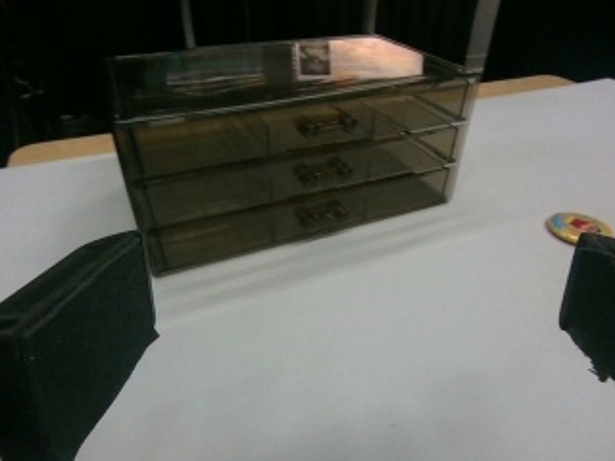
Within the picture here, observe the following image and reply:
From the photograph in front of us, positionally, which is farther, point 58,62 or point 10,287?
point 58,62

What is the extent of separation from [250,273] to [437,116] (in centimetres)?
16.7

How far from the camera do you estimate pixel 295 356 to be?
22.0 centimetres

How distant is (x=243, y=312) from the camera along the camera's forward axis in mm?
243

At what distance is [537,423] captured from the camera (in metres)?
0.192

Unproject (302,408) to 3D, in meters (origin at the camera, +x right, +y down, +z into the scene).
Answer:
(-0.002, 0.084, 0.197)

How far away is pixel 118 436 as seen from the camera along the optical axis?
18.4 centimetres

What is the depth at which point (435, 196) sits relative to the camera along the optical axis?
1.081 ft

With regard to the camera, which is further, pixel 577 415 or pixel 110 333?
pixel 577 415

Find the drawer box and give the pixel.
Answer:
[295,145]

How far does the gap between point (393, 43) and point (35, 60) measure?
5.441 feet

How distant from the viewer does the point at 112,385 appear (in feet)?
0.238

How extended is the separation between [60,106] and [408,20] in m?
1.528

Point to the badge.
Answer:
(577,227)

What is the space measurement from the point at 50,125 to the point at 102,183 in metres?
1.488

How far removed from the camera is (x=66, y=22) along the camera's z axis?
1.542 m

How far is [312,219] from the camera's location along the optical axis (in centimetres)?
29.2

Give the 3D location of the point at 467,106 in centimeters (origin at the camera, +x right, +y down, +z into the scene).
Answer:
(11.4, -8.8, 29.2)

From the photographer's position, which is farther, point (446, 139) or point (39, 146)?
point (39, 146)
